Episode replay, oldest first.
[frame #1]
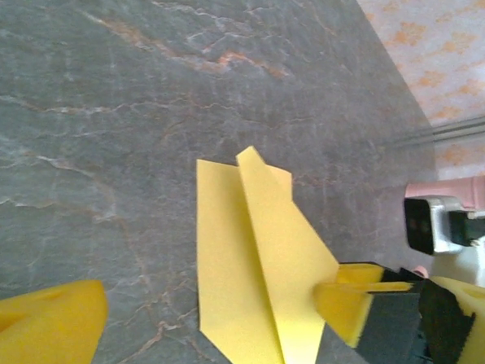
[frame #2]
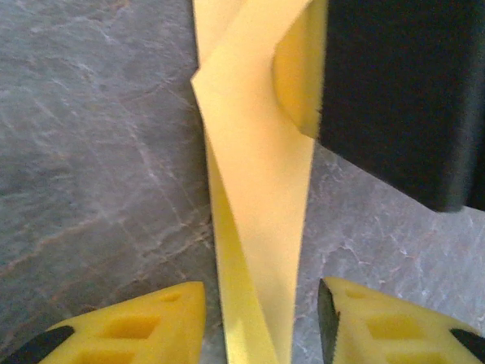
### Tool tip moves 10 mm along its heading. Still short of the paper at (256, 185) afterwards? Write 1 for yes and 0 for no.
1

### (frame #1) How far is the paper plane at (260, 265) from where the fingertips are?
About 131 mm.

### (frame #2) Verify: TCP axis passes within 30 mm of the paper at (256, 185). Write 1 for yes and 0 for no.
1

